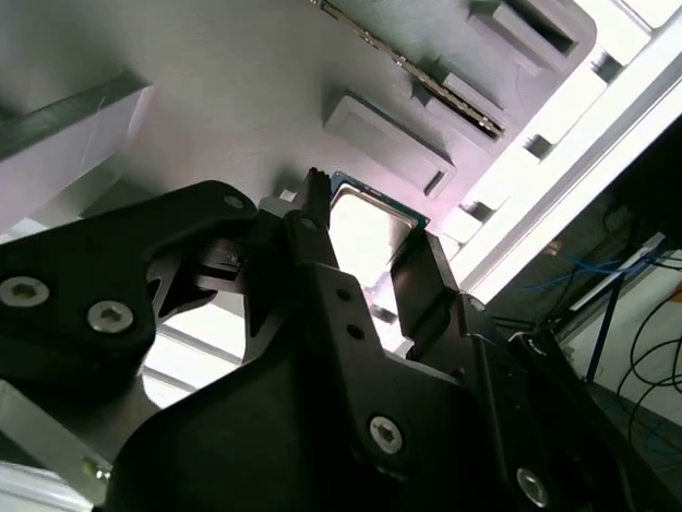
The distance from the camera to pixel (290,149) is 19.0 cm.
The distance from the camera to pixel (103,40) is 16.7 cm.
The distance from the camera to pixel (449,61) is 16.9 cm.
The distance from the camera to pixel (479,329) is 11.4 cm.
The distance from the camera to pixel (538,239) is 22.2 cm.
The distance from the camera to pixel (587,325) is 117.1 cm.
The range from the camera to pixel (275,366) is 7.6 cm.
